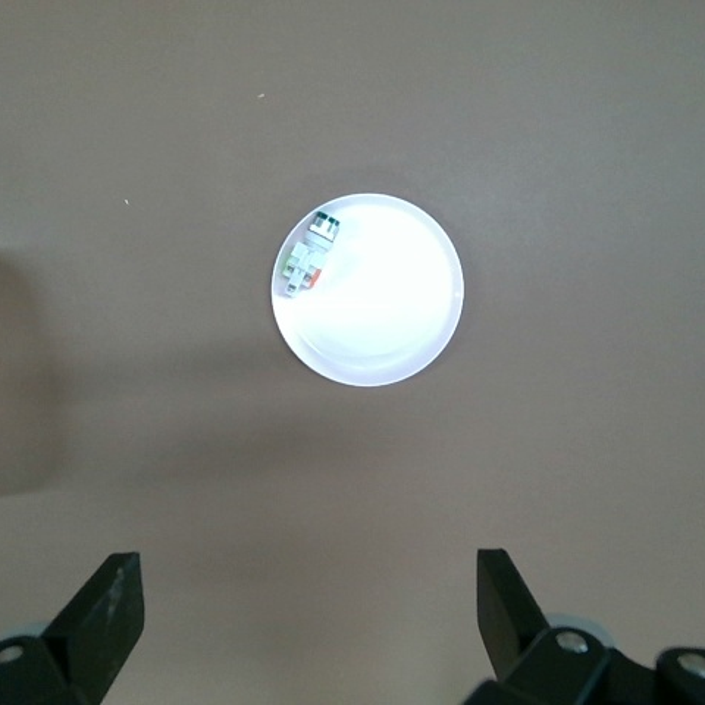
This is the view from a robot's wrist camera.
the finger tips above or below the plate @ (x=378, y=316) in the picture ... below
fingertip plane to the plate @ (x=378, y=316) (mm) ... 410
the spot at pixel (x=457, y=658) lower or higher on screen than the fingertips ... lower
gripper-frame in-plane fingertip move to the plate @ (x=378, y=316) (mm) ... right 46, up 51
